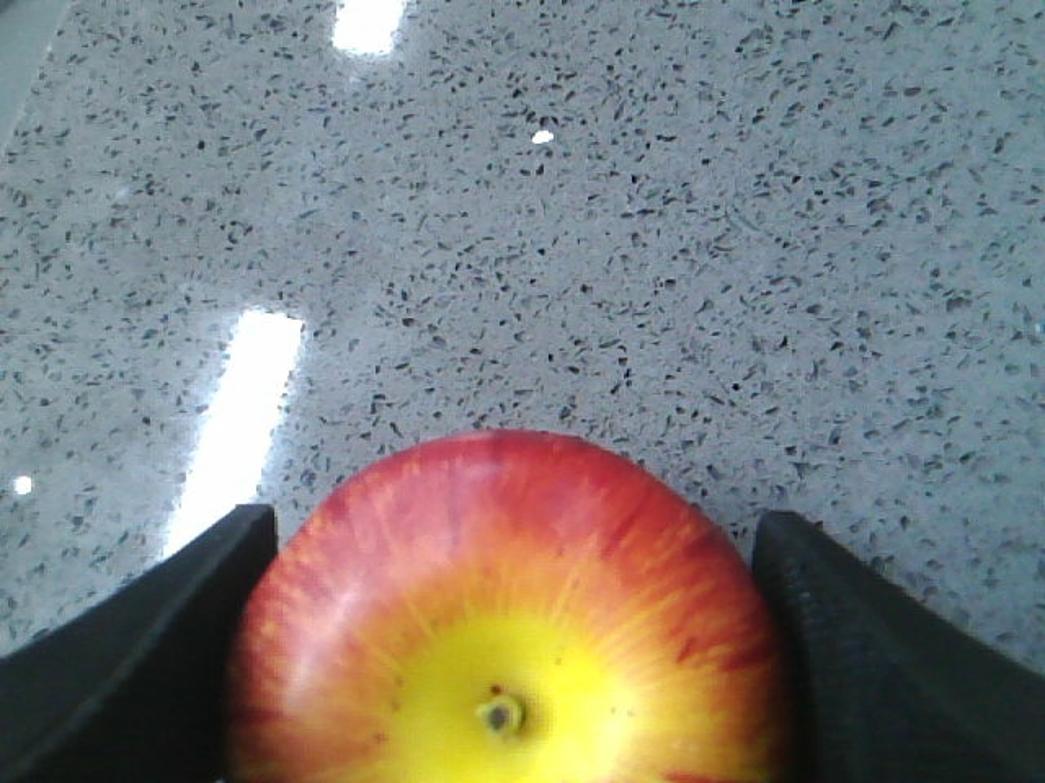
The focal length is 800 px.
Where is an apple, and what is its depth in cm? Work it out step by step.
Pixel: (502, 607)
Edge pixels: (245, 606), (764, 606)
Size in the image = 764 − 245 = 519 px
Actual size ≈ 6.1 cm
Depth = focal length × actual size / size in the image = 800 × 6.1 / 519 = 9.4 cm
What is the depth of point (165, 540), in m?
0.162
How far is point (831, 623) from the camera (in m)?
0.085
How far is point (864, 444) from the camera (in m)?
0.155
